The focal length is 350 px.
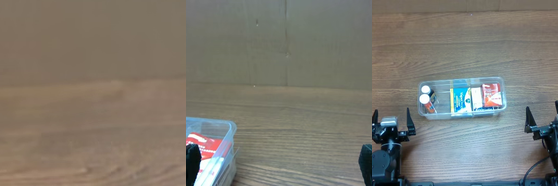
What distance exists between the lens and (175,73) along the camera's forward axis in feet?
1.947

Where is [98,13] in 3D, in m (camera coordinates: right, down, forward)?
(0.010, -0.122, 0.566)

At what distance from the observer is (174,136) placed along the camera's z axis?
1.437 feet

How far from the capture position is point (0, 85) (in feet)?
2.103

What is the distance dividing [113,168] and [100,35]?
0.256 metres

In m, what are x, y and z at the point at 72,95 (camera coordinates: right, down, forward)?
(-0.033, 0.005, 0.584)

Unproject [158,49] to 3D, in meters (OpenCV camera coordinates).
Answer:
(0.107, -0.070, 0.579)

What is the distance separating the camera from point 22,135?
19.25 inches

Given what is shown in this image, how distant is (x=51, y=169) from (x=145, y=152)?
0.112 meters

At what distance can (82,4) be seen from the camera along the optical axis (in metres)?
0.563

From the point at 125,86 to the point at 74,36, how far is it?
0.116m

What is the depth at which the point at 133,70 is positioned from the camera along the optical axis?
0.600m

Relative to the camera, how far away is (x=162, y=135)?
1.458ft

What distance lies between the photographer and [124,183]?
1.208 feet

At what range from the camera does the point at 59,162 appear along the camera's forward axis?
41.8 centimetres

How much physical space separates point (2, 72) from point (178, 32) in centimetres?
30.5

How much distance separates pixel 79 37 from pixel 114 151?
232mm

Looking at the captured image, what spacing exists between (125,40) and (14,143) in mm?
242
